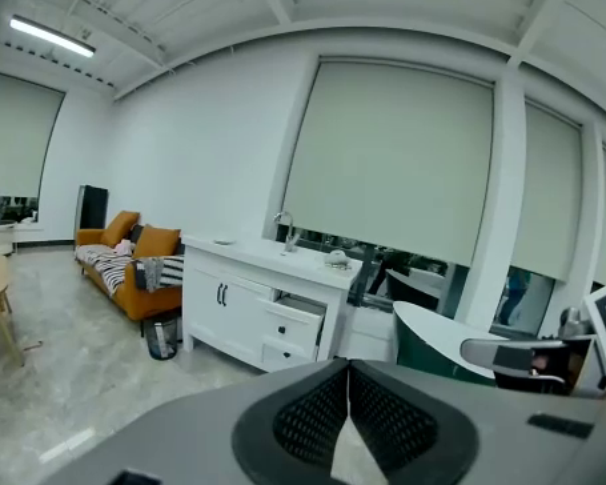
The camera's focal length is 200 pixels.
**Question:** Depth estimate for the drawer @ (299, 313), please. Reply in plain English.
**Answer:** The camera sees the drawer @ (299, 313) at a depth of 80 centimetres.

**Question:** Based on this photo, what's the distance between the drawer @ (299, 313) and point (348, 84)? Reply in plain English.
**Answer:** The straight-line distance between the drawer @ (299, 313) and point (348, 84) is 186 centimetres.

**Question:** Find which of point (348, 84) and point (193, 361) lies farther from the camera. Reply in plain English.
**Answer:** Out of point (348, 84) and point (193, 361), the one further from the camera is point (348, 84).

**Question:** How much distance lies between point (325, 247) and point (193, 361), point to point? Reply in plain English.
**Answer:** Measured in 3D, the distance from point (325, 247) to point (193, 361) is 128 centimetres.

**Question:** What is the true 3D distance from point (433, 255) to point (461, 232)? Reply in plain English.
**Answer:** Point (433, 255) and point (461, 232) sit about 28 centimetres from each other.

